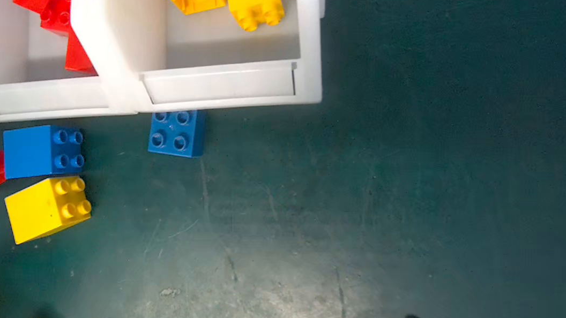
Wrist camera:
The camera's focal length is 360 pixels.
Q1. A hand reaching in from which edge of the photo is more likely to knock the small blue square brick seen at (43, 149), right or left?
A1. left

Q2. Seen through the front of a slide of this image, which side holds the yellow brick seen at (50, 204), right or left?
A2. left

